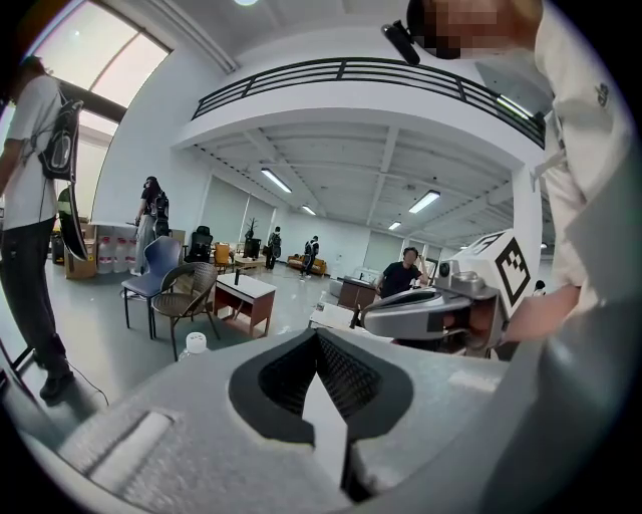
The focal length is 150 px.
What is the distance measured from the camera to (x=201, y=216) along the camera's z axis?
3323 mm

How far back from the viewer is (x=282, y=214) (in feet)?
17.421

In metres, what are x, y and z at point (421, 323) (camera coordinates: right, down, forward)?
(0.092, 0.061, 0.111)

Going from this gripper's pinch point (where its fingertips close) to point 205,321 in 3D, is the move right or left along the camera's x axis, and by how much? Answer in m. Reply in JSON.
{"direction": "left", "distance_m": 1.257}

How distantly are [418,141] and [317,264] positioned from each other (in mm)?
4203

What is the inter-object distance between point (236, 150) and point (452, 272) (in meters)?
3.859

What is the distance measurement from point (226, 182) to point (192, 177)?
1146mm

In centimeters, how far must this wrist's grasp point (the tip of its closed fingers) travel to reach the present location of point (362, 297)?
356.2

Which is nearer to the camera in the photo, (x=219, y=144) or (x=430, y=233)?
(x=219, y=144)

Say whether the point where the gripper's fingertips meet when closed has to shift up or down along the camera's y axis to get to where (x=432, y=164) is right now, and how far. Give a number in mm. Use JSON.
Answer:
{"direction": "up", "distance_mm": 1416}

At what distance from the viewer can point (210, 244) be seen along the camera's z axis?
342.2cm

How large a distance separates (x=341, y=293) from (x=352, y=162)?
276.9cm

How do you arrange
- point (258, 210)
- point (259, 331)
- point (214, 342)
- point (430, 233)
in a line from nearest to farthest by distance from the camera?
point (214, 342), point (259, 331), point (430, 233), point (258, 210)

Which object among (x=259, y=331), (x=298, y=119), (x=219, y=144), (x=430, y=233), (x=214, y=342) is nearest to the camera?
(x=214, y=342)

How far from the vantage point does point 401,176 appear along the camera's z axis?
7.170 feet

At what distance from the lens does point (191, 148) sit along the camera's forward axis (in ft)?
7.976

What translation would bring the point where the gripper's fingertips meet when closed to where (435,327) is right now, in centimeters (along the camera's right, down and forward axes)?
(9.6, 1.0, -0.5)

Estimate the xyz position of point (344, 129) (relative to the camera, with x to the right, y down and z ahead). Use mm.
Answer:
(363, -1680, 1664)

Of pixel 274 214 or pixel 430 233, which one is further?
pixel 274 214

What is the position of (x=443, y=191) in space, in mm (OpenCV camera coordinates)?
(2437, -1229, 2298)

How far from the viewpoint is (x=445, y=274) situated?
14.8 centimetres

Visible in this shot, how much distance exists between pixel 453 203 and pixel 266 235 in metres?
5.889

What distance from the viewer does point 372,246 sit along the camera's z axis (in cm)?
467.1

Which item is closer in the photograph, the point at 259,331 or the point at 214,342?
the point at 214,342

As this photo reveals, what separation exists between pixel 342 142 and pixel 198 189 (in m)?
3.512

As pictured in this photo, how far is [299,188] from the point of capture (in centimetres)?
424.7

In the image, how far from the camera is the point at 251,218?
501.1cm
